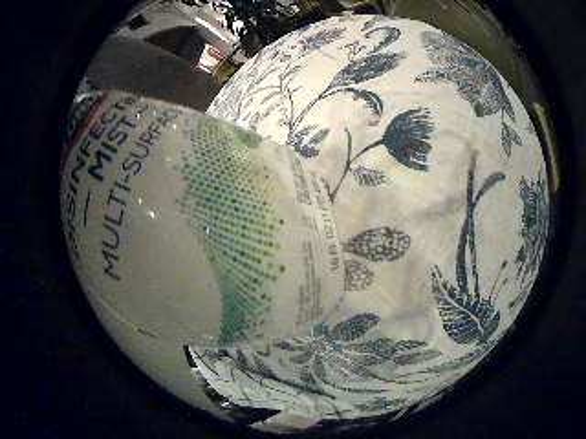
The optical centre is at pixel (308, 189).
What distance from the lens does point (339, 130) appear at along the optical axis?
0.09 metres

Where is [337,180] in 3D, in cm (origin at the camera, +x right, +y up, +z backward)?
(1.6, 0.3, -8.1)

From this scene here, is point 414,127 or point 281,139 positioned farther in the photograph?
point 281,139

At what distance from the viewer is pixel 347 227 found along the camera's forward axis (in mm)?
72

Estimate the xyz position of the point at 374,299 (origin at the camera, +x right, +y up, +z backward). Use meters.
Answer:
(0.033, -0.060, -0.055)

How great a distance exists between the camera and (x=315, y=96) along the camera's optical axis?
0.11 m

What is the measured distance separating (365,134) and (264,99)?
14.4 centimetres

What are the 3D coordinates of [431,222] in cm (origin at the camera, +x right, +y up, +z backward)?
(5.7, -1.8, -5.1)

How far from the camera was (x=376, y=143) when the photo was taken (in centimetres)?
7.3

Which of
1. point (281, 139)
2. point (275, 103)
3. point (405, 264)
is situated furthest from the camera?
point (275, 103)

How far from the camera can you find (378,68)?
80 millimetres

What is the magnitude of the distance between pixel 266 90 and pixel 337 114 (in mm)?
132

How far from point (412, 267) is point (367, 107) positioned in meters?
0.10

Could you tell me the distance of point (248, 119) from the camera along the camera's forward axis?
0.540ft

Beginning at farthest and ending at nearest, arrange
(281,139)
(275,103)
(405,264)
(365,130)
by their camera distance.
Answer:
(275,103), (281,139), (365,130), (405,264)

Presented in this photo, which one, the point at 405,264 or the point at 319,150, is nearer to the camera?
the point at 405,264

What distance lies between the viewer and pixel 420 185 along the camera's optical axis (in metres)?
0.06

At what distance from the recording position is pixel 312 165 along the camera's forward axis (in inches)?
3.67

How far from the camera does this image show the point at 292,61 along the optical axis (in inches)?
5.86

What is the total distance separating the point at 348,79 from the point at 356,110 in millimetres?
37

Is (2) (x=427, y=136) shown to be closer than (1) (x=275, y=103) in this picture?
Yes

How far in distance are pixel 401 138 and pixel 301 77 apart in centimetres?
12.5

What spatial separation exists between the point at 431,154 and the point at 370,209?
0.144ft
